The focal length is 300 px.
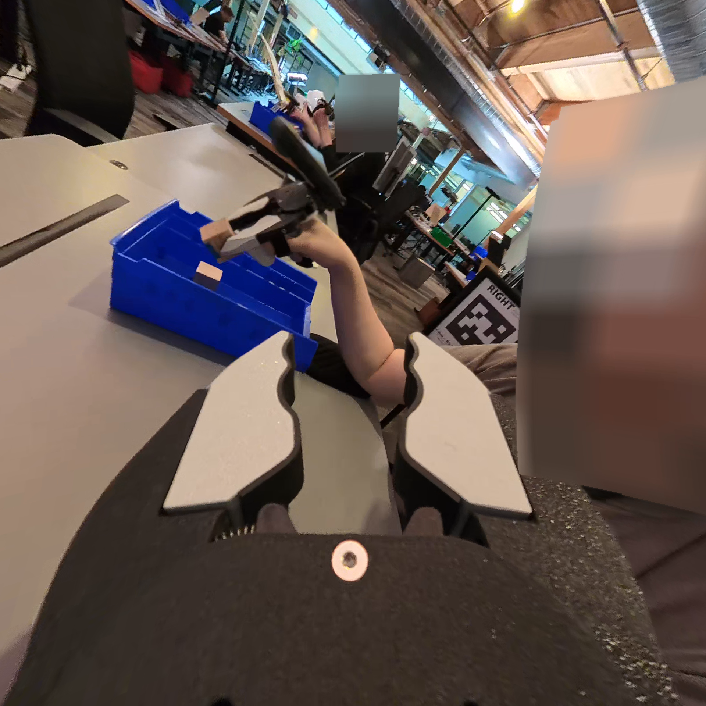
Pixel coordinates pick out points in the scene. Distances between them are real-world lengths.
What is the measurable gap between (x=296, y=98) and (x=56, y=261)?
2374mm

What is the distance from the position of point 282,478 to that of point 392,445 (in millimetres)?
635

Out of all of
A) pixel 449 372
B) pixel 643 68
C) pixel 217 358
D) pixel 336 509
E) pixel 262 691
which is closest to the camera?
pixel 262 691

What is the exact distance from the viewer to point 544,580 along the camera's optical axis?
5.1cm

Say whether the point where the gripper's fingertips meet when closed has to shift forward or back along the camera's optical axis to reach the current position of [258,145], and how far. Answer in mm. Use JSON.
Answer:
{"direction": "forward", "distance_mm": 1561}

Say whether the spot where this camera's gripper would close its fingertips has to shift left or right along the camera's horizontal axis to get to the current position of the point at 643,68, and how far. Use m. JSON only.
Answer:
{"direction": "right", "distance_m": 3.030}

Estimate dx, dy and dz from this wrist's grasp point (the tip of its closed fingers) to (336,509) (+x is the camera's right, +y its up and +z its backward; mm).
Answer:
(-21, -218, -252)

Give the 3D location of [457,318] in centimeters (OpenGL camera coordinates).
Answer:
(33.7, 11.2, -95.4)

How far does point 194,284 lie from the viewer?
378 millimetres

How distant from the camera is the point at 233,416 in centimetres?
8.2

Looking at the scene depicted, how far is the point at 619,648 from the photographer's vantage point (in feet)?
0.144

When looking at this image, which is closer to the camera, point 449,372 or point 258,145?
point 449,372

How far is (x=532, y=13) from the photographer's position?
3.765 metres

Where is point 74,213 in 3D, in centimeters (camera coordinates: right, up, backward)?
(-45.3, 22.7, -48.1)

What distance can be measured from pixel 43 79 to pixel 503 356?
145.4 centimetres

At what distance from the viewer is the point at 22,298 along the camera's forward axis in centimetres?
34.2

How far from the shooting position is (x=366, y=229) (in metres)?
2.256

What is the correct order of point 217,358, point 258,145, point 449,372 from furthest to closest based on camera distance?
point 258,145 > point 217,358 > point 449,372

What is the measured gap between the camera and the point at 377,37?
15.177 ft

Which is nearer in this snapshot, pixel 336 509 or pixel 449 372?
pixel 449 372

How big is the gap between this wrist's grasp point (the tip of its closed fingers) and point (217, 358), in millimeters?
371

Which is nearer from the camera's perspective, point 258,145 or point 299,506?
point 299,506

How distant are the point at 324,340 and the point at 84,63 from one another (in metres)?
1.270

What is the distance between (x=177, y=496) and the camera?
62 mm

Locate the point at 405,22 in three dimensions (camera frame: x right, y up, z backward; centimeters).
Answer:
(78.5, 494.7, -443.5)

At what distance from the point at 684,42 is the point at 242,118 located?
278.7 centimetres

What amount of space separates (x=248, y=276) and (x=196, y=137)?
1088mm
